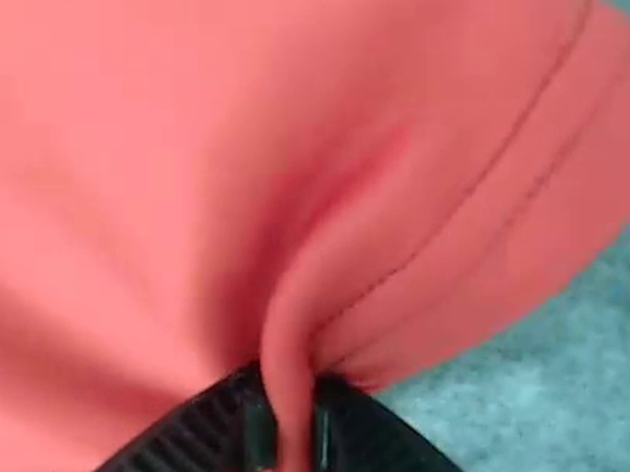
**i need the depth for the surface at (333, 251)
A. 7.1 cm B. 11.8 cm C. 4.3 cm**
B

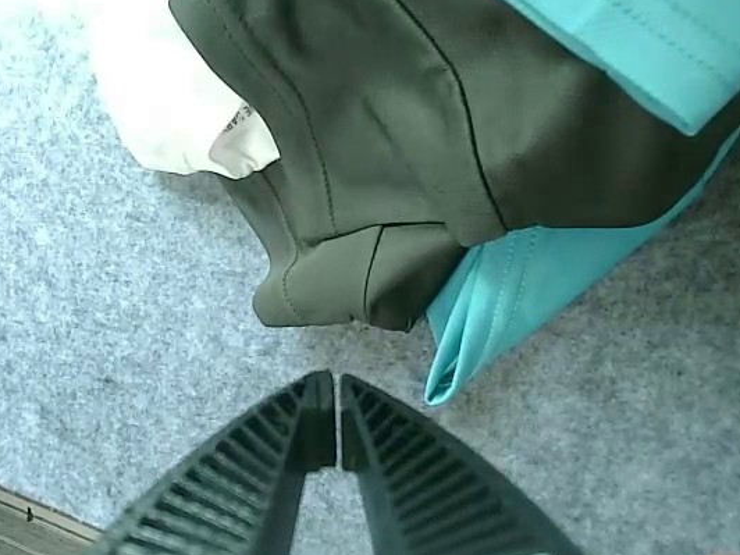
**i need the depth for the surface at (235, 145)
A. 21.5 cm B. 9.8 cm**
A

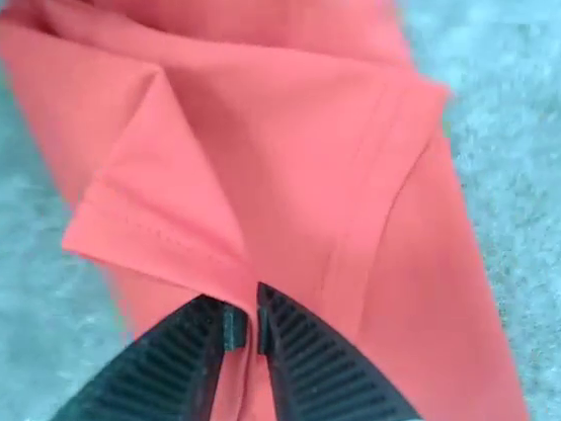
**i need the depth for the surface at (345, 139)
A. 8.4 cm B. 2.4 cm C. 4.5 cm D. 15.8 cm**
D

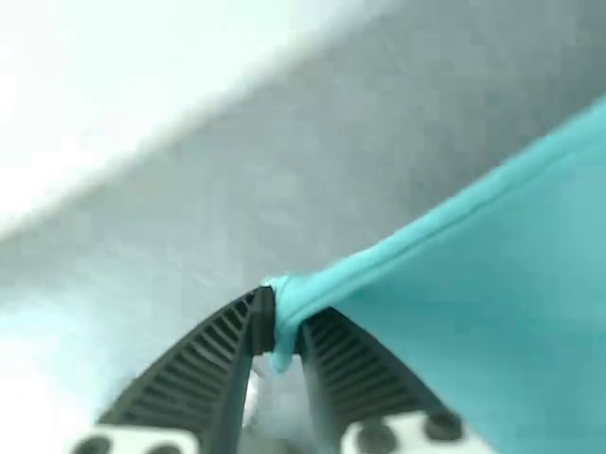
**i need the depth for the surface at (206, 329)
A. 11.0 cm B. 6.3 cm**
A

